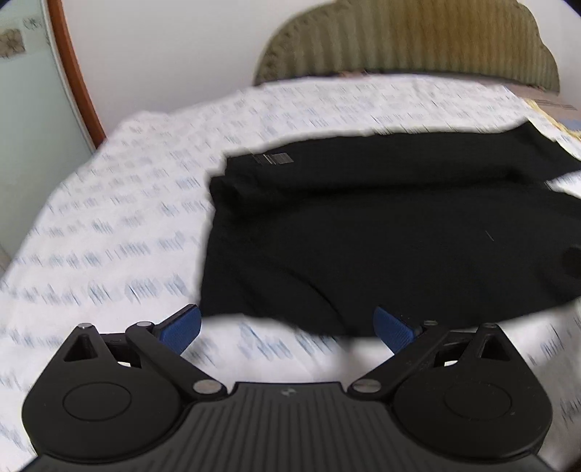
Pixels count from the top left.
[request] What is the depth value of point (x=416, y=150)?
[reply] 33.7 cm
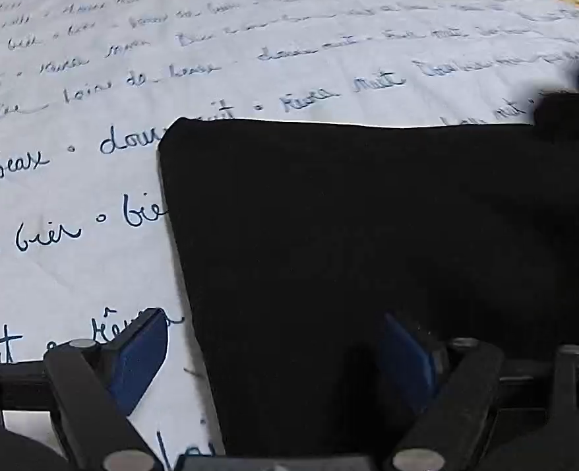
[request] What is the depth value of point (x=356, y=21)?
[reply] 43.9 cm
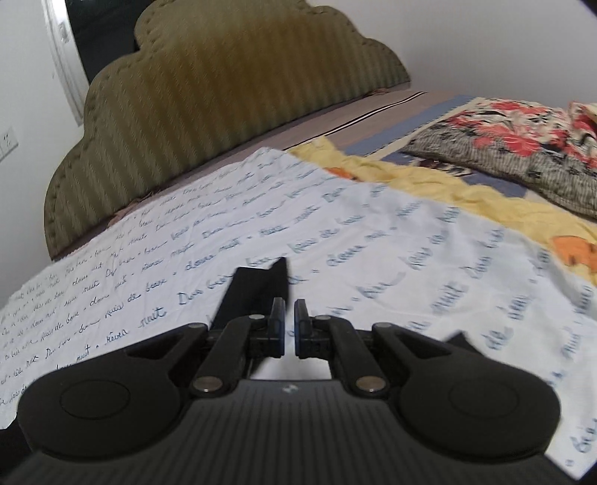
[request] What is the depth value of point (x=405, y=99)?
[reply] 108.2 cm
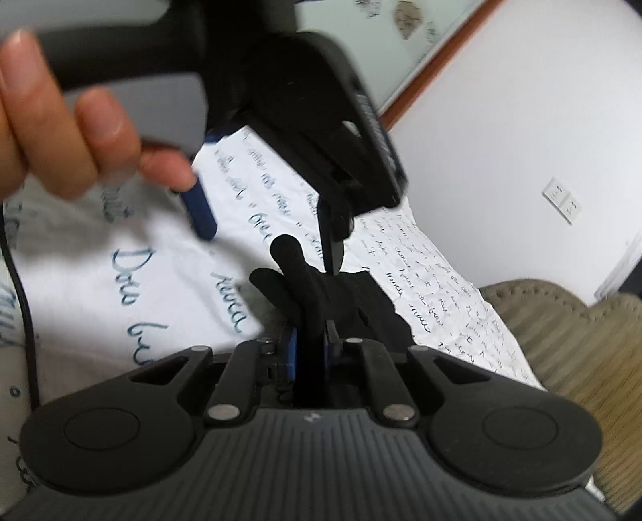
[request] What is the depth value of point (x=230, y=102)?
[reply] 10.4 cm
